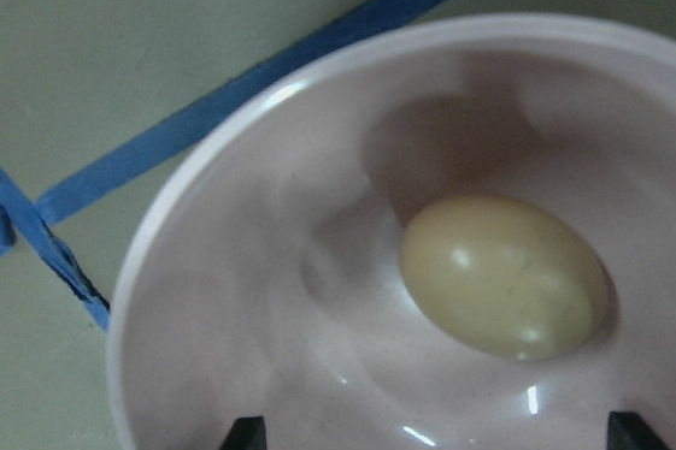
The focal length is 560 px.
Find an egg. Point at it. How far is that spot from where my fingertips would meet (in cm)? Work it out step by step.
Where the fingertips would meet: pixel (432, 429), depth ~ 16.0 cm
Egg: pixel (494, 268), depth ~ 13.8 cm
Forward = object depth - fingertip depth = 13.8 - 16.0 = -2.2 cm
Right of the fingertips ~ 1.4 cm
Down from the fingertips ~ -4.8 cm
Distance = sqrt(forward**2 + right**2 + down**2) = sqrt((-2.2)**2 + 1.4**2 + (-4.8)**2) = 5.5 cm
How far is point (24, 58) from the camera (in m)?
0.152
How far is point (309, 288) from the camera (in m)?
0.164
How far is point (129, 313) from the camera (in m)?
0.109
